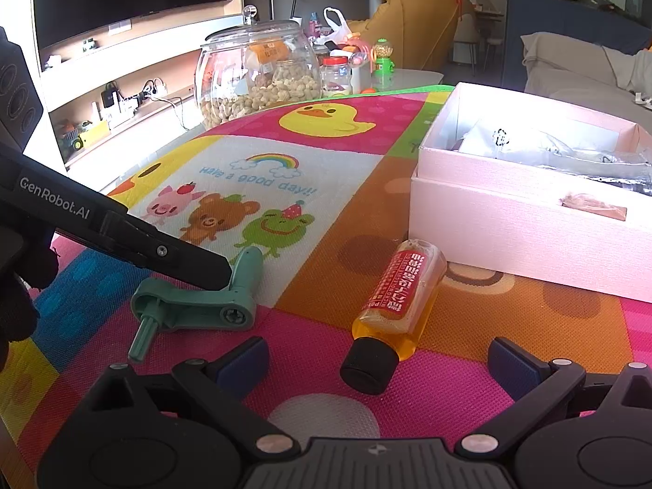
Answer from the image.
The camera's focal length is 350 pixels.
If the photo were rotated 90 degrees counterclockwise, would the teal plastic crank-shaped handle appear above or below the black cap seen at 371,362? below
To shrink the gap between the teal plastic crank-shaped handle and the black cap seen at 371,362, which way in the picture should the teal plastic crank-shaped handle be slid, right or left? right
